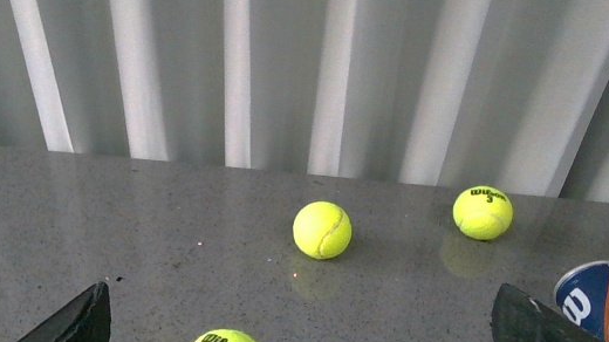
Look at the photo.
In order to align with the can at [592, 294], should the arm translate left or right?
In this image, the can at [592, 294] sits on the gripper's right.
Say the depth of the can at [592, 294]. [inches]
The range from the camera to the can at [592, 294] is 14.1 inches.
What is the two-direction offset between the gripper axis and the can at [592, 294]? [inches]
Aligning the claw with the can at [592, 294] in the tool frame takes 10.0 inches to the right and 6.7 inches down.
